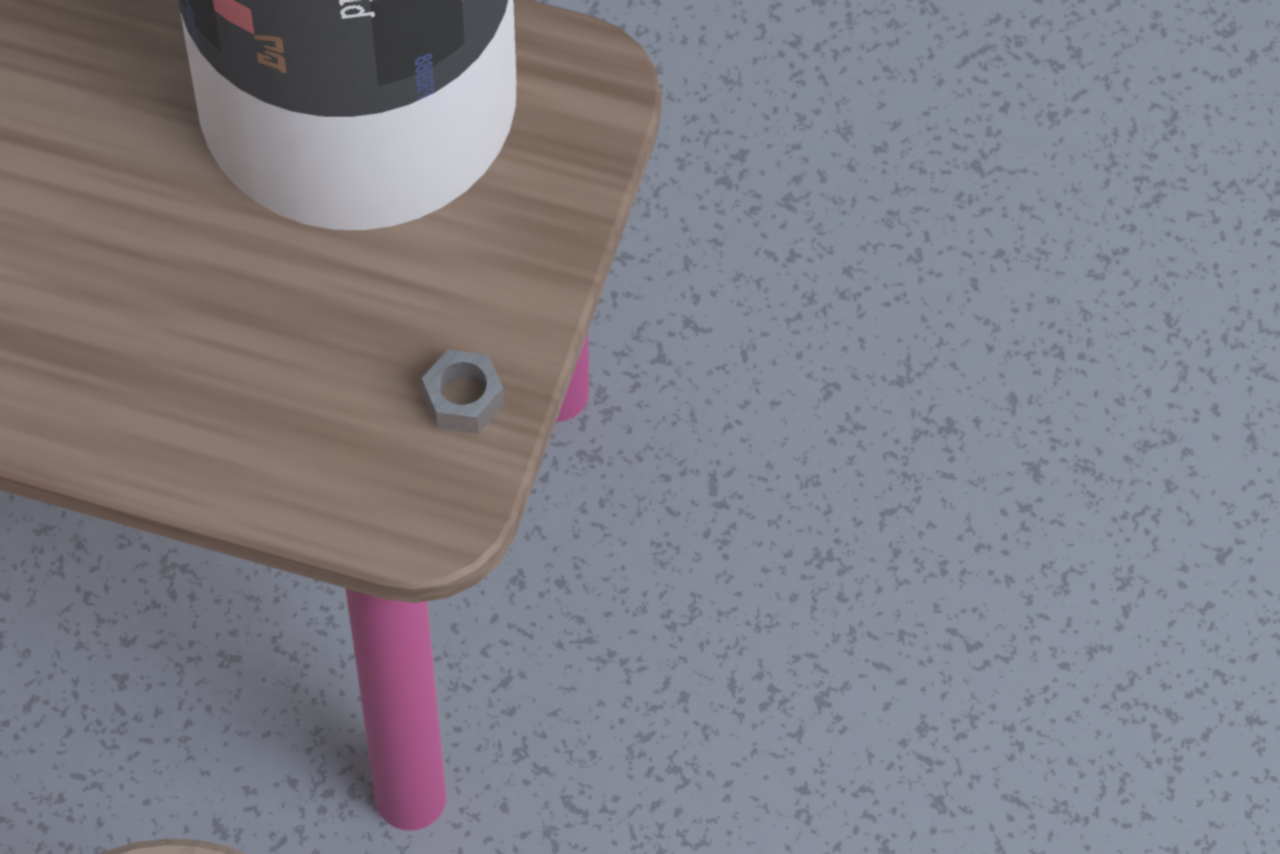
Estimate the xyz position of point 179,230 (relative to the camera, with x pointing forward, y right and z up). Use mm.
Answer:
(730, -85, 36)

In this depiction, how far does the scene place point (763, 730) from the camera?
0.833 meters

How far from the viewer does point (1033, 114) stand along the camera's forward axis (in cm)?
90.2

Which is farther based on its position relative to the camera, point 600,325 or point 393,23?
point 600,325

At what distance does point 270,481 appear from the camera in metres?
0.706

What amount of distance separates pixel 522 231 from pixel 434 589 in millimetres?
73

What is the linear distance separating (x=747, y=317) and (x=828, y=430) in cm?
3.3

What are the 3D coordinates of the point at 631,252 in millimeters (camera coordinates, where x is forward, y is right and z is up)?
(885, -2, 39)

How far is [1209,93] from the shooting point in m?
0.905

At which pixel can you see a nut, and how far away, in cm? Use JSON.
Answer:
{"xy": [461, 370], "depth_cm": 71.3}

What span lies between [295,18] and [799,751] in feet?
0.762

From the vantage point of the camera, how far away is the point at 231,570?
33.41 inches

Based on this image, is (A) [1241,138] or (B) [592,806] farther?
(A) [1241,138]

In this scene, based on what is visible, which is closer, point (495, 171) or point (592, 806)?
point (495, 171)

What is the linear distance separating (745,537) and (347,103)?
0.643ft

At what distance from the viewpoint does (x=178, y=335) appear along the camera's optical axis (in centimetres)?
72.0

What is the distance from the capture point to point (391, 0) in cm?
66.5

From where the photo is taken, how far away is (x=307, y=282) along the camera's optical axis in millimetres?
725
